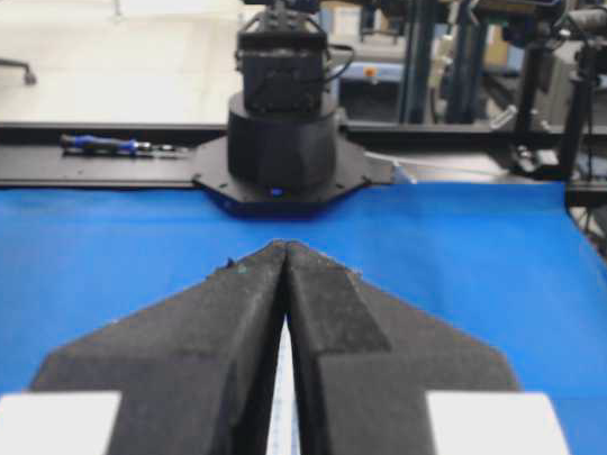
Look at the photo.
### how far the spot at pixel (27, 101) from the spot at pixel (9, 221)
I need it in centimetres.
264.6 centimetres

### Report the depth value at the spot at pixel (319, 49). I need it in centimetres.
73.6 centimetres

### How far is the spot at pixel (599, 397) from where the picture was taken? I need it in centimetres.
8.9 centimetres

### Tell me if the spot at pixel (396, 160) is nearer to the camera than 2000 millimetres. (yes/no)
Yes

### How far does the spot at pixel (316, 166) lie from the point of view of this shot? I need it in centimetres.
78.1 centimetres

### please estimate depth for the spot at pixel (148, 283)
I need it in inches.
25.5 inches

